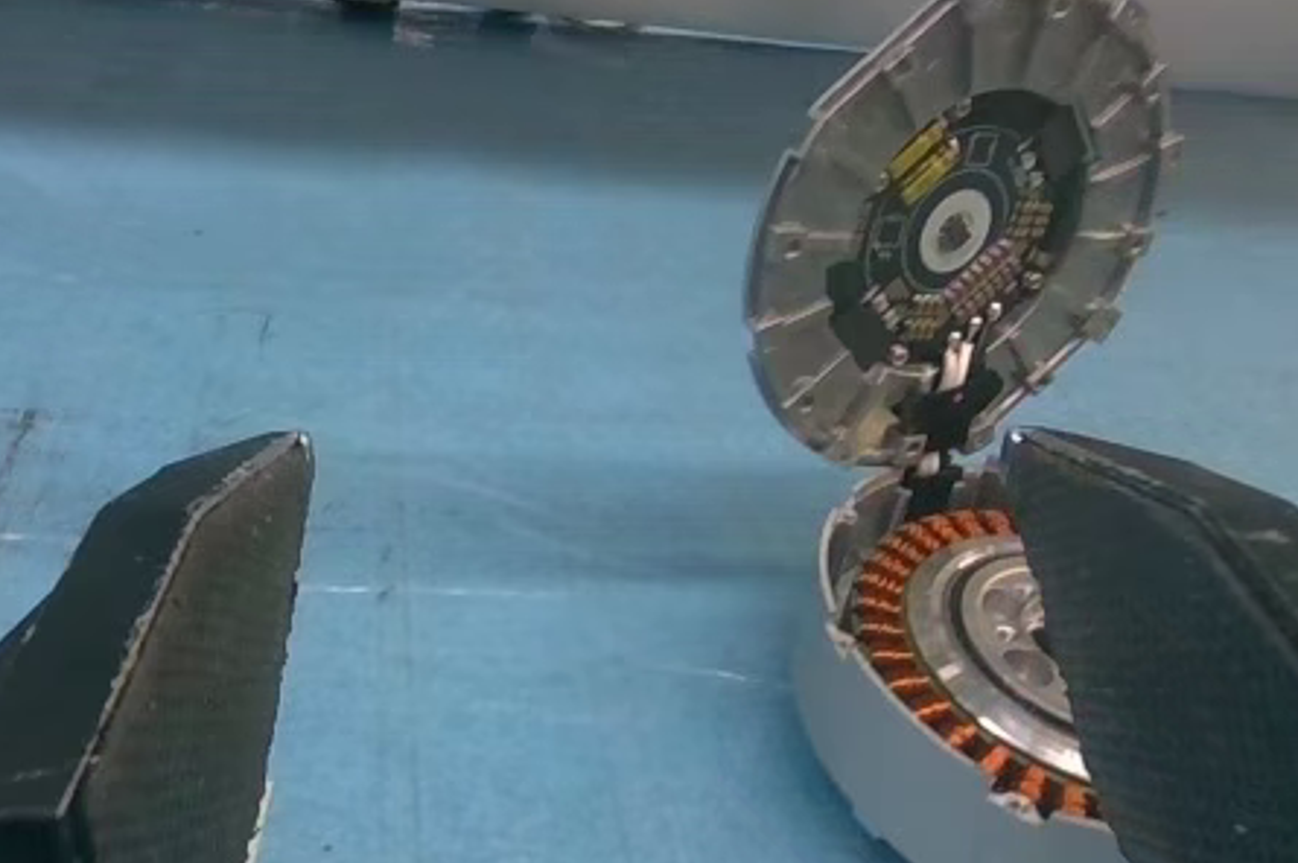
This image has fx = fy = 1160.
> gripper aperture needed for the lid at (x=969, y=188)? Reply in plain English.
The width of the lid at (x=969, y=188) is 94 millimetres.
